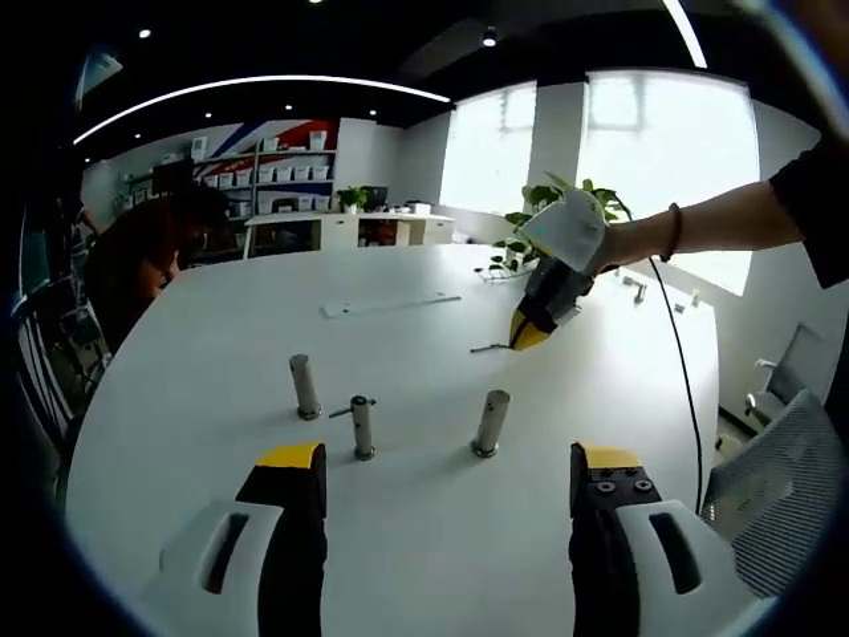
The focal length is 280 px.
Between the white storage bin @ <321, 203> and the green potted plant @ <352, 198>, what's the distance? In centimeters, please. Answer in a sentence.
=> It comes to 206.7 centimeters.
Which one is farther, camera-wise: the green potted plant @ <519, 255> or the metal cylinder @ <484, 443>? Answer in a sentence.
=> The green potted plant is further.
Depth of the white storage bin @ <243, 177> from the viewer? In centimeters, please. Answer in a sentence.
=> The white storage bin @ <243, 177> sits about 364.5 centimeters away.
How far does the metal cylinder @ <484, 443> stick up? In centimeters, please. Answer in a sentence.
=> It's 6.4 centimeters tall.
